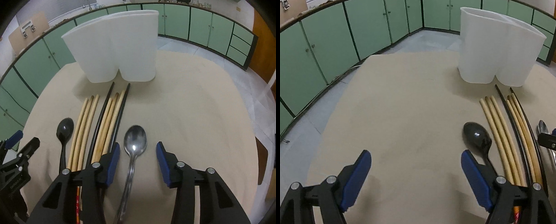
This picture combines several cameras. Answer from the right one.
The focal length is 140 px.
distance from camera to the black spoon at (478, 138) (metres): 0.15
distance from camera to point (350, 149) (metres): 0.16
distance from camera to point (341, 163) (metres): 0.15
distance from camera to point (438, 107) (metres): 0.20
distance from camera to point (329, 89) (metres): 1.12
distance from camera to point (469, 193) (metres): 0.12
